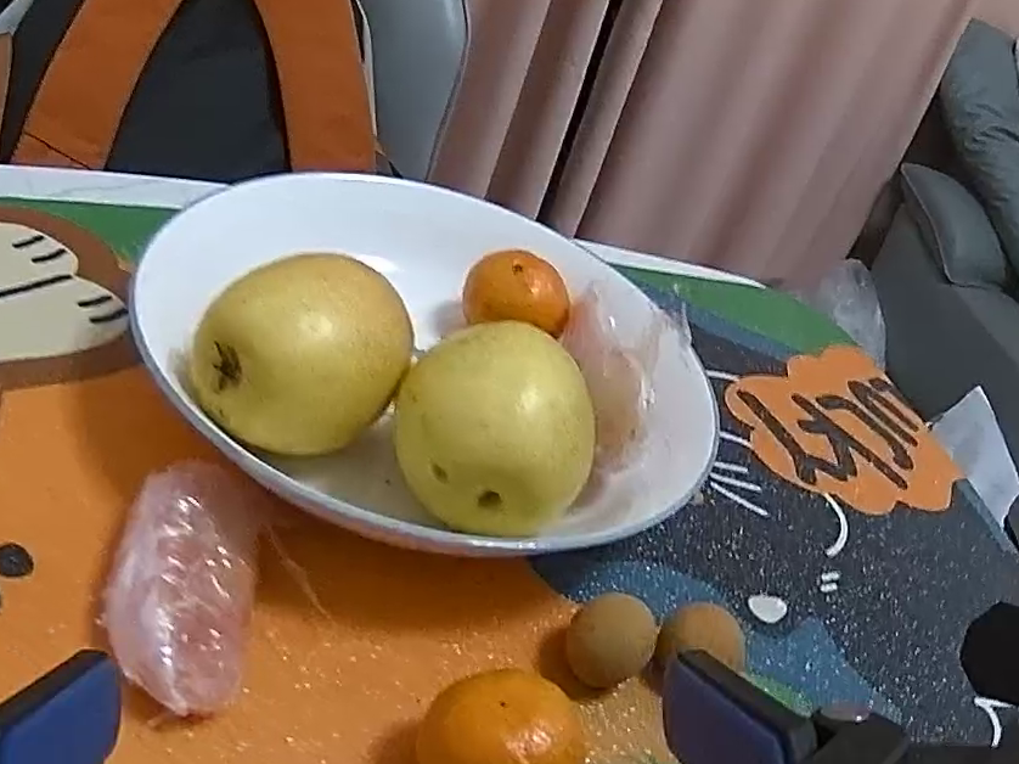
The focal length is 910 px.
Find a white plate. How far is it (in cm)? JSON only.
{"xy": [421, 236], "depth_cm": 37.9}
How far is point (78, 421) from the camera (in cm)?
28.7
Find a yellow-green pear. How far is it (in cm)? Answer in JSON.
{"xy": [299, 357], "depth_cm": 24.5}
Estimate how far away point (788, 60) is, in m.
1.533
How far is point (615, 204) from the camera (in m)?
1.703
